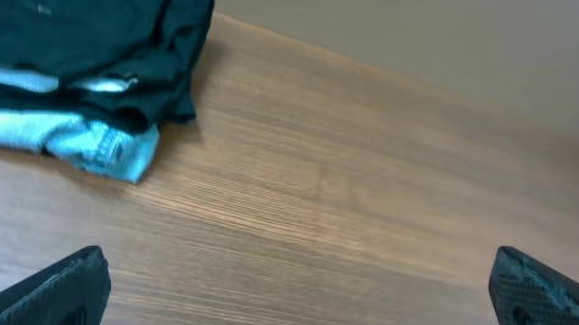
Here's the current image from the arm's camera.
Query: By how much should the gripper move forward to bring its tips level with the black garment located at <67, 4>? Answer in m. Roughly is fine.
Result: Roughly 0.30 m.
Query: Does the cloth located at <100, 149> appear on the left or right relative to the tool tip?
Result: The answer is left.
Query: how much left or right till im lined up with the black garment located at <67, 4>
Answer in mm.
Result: Around 216 mm left.
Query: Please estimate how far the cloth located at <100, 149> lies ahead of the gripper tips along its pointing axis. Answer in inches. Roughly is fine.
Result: 7 in from the fingertips.
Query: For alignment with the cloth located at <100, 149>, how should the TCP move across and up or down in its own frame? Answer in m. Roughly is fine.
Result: The gripper should go 0.14 m left and 0.06 m down.
